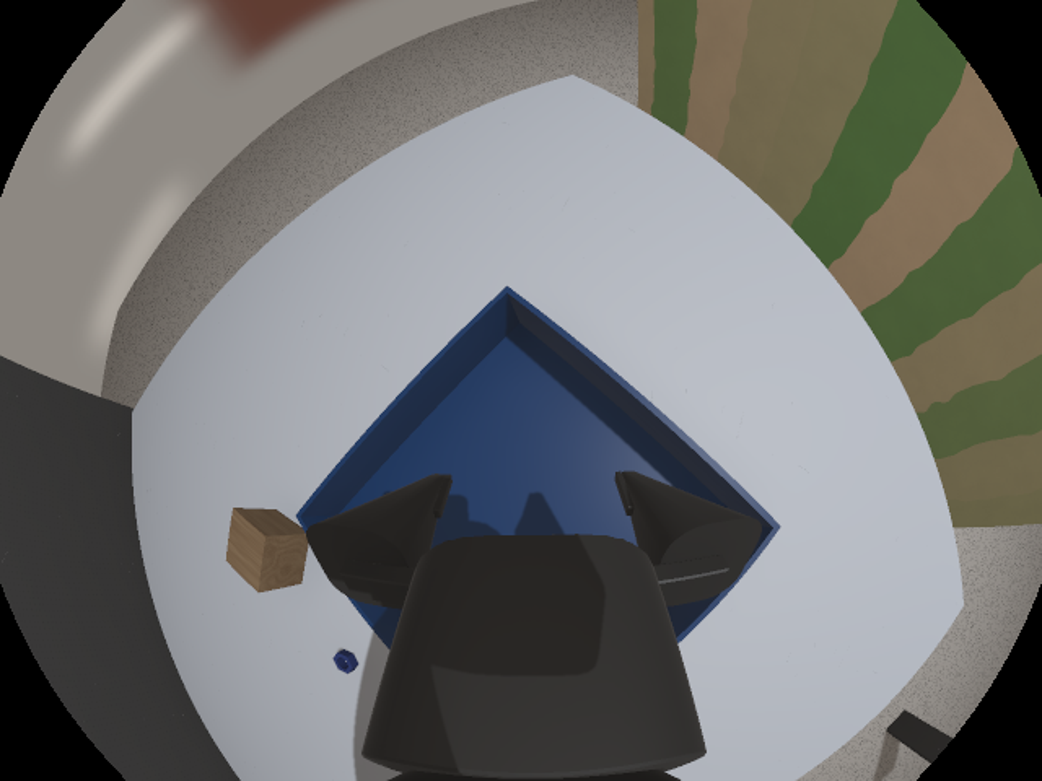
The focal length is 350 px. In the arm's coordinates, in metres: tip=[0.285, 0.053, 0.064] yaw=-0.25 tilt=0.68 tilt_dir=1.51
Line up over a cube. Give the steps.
Cube: at (266, 549)
Where the gripper would land if lowered straight down: (558, 481)
Error right in the image ≈ -0.219 m
Error up in the image ≈ -0.066 m
Image right, in the arm's axes = (cos(yaw), sin(yaw)) = (cos(-0.25), sin(-0.25)) = (0.969, -0.247)
Image up, in the arm's axes = (-sin(yaw), cos(yaw)) = (0.247, 0.969)
Move = error right · image right + error up · image up = -0.219 · (0.969, -0.247) + (-0.066) · (0.247, 0.969) = (-0.229, -0.010) m
Goal = tip + move = (0.285, 0.053) + (-0.229, -0.010) = (0.056, 0.043) m
Distance to move = √((-0.229)² + (-0.010)²) = 0.229 m
Lined up to begin with (within 0.02 m)? 0.229 ≥ 0.02, so no
